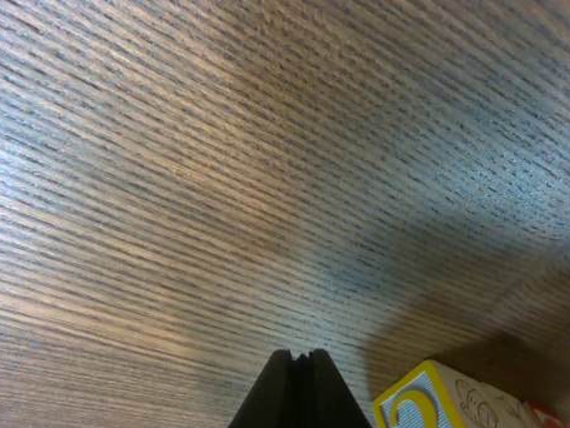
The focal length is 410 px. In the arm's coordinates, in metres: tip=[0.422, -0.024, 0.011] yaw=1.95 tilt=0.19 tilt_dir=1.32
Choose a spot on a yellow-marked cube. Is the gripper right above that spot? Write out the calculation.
Yellow-marked cube: at (435, 413)
Where the gripper would land: (289, 300)
Gap right in the image ~ 0.042 m
Gap up in the image ~ -0.033 m
Image right, in the arm's axes = (cos(yaw), sin(yaw)) = (cos(1.95), sin(1.95)) = (-0.370, 0.929)
Image up, in the arm's axes = (-sin(yaw), cos(yaw)) = (-0.929, -0.370)
Move = gap right * image right + gap up * image up = 0.042 * (-0.370, 0.929) + (-0.033) * (-0.929, -0.370) = (0.015, 0.051) m
Goal = tip + move = (0.422, -0.024) + (0.015, 0.051) = (0.437, 0.027) m
Length of the move = sqrt(0.015**2 + 0.051**2) = 0.053 m
Lined up (within 0.02 m)? 0.053 >= 0.02, so no
